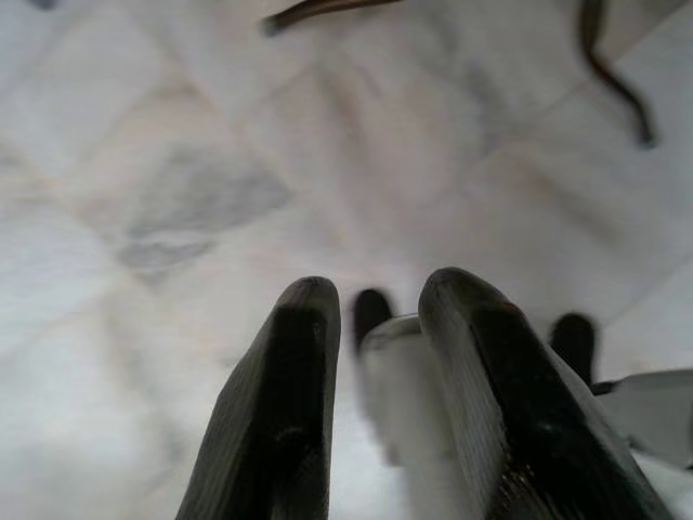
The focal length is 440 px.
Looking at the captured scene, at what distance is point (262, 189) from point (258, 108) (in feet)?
0.42

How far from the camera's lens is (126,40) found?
77.0 centimetres

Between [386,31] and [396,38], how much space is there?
0.02m

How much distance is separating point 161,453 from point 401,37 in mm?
750

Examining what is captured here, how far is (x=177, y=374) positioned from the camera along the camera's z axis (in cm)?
62.7

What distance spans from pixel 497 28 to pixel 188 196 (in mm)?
611

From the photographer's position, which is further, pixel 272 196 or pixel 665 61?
pixel 665 61

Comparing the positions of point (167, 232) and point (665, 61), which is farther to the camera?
point (665, 61)

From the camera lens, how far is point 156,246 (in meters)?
0.64

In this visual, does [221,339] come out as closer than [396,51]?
Yes

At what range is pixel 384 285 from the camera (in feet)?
2.15

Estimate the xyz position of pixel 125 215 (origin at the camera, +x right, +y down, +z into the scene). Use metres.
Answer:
(-0.336, -0.067, 0.644)

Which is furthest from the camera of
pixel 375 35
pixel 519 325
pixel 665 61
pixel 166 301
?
pixel 665 61

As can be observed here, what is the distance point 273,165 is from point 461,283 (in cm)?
60.1

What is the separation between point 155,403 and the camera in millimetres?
623

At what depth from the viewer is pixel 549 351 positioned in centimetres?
6.8

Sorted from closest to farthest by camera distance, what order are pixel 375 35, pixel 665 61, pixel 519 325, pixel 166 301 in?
pixel 519 325 < pixel 166 301 < pixel 375 35 < pixel 665 61

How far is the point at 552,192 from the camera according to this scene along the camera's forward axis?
774 mm

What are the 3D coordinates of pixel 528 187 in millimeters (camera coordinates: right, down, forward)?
(308, -126, 765)

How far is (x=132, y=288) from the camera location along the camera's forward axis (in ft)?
2.07

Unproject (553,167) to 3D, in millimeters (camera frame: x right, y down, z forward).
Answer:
(358, -166, 779)

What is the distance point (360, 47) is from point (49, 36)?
1.884 ft

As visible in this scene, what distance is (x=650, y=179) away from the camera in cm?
80.1
